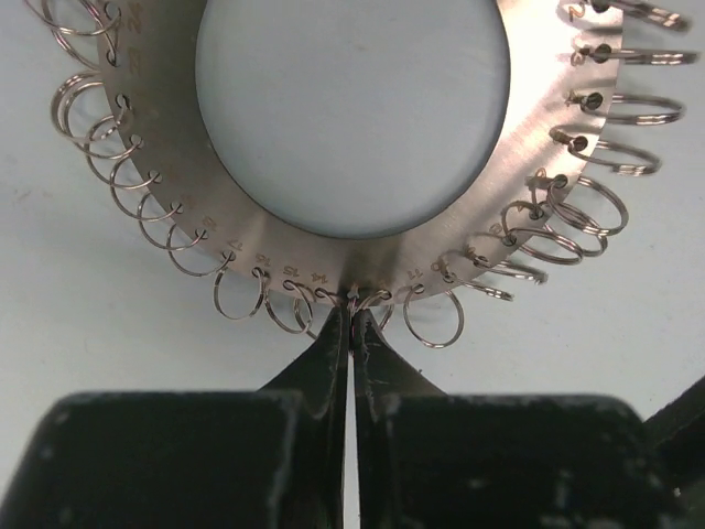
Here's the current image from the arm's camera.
Can you tell how far the surface at (72,138) is from the camera (m)?
Answer:
about 0.139 m
checking depth order, the surface at (52,148) or the surface at (651,118) nearer the camera?
Answer:
the surface at (651,118)
Compared with the surface at (98,47), is the surface at (154,236) closer to the camera?
Answer:
no
What's the depth to the surface at (71,347) (m)?
Answer:
about 0.191 m
What's the as-the-crow-flies distance from the surface at (483,362) to the surface at (72,138) (m)?
Answer:
about 0.166 m
Depth to the surface at (483,362), please. Measure in m.
Answer:
about 0.169 m
distance the surface at (651,118) and the surface at (52,148)
Measure in m.
Answer:
about 0.184 m
